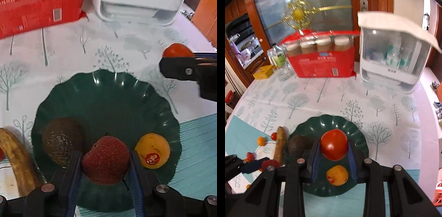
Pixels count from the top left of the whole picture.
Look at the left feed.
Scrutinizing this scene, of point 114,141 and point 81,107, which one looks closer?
point 114,141

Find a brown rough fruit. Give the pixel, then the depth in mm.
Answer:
(61,140), 214 mm

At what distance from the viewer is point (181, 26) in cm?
50.5

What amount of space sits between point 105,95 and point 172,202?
25.4 centimetres

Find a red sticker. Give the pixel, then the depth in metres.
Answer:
(152, 159), 0.223 metres

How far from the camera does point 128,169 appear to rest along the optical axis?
10.8 centimetres

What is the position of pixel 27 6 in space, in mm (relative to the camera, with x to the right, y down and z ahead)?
(-189, -242, 318)

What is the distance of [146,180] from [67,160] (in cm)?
15.0

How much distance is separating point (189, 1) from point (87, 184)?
3011 millimetres

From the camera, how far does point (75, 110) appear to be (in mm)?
288

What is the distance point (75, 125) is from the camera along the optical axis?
0.745 feet

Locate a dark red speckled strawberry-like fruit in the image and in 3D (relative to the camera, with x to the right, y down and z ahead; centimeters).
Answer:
(104, 159), at (-0.2, 3.0, 9.9)

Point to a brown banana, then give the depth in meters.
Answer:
(17, 160), 0.211 meters

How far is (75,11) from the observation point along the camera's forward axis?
1.312ft

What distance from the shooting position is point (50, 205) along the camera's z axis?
6.9 cm

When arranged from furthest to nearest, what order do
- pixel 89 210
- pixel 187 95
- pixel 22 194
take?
pixel 187 95 > pixel 89 210 > pixel 22 194

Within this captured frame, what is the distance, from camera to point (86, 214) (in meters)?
0.217

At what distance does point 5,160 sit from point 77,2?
0.397 metres

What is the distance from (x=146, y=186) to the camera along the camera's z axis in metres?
0.081

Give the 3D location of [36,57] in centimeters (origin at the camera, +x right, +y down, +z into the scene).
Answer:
(-16.1, -11.5, 34.9)

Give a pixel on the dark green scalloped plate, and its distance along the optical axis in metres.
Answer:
(103, 91), 0.311 metres

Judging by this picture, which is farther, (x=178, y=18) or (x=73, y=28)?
(x=178, y=18)
